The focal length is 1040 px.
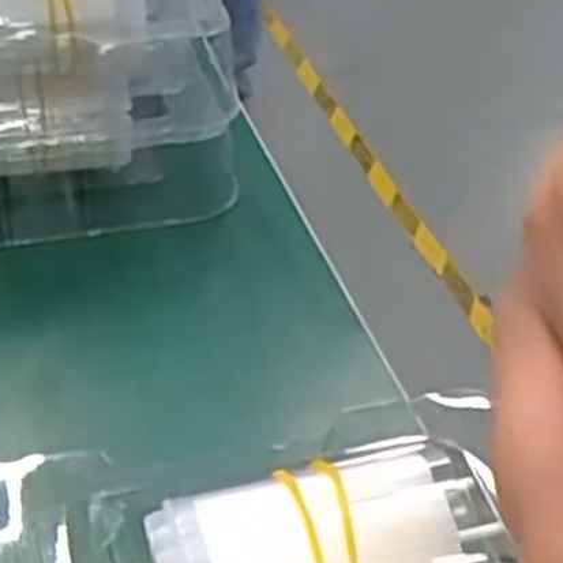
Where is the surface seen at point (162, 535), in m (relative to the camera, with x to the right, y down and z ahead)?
(-0.021, 0.046, 0.187)

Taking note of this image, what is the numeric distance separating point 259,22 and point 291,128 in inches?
7.86

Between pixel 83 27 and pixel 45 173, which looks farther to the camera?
pixel 45 173

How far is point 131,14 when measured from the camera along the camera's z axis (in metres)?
0.29

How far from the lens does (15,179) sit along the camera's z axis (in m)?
0.32

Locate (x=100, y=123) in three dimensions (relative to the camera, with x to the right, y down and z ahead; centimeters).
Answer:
(-5.5, -4.8, 31.4)

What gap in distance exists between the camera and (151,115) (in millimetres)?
314

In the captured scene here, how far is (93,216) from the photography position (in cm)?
33.2

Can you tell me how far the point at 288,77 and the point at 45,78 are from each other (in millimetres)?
1380

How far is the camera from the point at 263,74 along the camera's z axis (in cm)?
157.9

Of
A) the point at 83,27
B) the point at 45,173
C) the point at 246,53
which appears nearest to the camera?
the point at 83,27

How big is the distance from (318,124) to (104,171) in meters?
1.39

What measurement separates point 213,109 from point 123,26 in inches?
1.72

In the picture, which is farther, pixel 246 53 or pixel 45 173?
pixel 246 53

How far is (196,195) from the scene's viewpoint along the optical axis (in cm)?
33.9

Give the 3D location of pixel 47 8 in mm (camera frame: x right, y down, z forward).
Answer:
(-64, -75, 282)

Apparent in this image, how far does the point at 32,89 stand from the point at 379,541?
0.18 metres

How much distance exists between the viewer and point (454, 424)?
24.1 cm

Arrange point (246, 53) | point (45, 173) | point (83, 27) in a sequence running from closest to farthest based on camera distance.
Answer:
1. point (83, 27)
2. point (45, 173)
3. point (246, 53)

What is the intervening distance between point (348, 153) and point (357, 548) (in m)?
1.57

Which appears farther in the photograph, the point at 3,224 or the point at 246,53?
the point at 246,53

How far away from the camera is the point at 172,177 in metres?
0.33

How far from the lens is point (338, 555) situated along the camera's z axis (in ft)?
0.60
